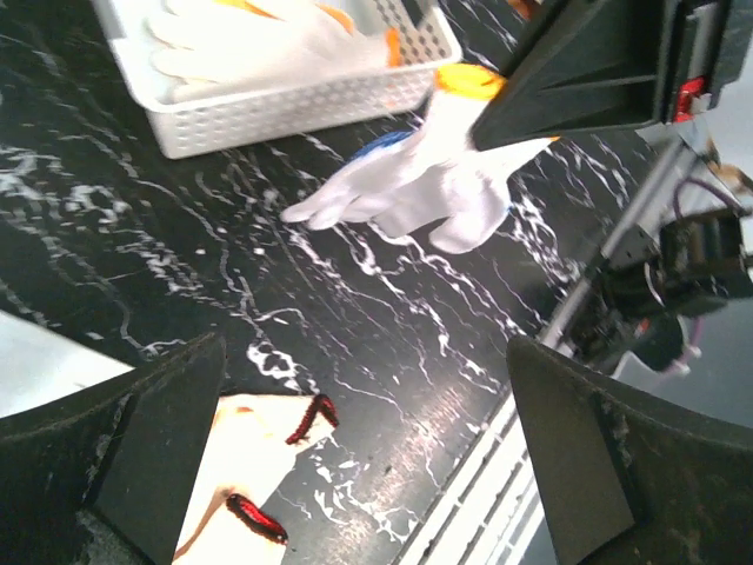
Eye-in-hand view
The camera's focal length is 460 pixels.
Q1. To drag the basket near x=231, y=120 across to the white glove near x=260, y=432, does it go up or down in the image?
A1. down

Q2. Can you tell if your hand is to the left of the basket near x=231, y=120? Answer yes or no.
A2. no

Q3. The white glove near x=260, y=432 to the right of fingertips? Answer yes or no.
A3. no

